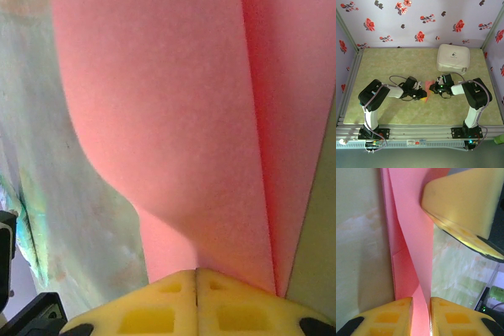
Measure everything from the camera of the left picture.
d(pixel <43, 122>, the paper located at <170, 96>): 17.3 cm
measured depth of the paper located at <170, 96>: 6.9 cm
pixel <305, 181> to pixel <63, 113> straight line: 14.4 cm
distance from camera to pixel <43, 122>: 22.1 cm
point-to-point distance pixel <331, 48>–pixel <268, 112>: 1.7 cm
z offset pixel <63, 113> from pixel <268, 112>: 11.3 cm
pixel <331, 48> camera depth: 4.8 cm
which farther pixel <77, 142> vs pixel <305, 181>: Pixel <77, 142>
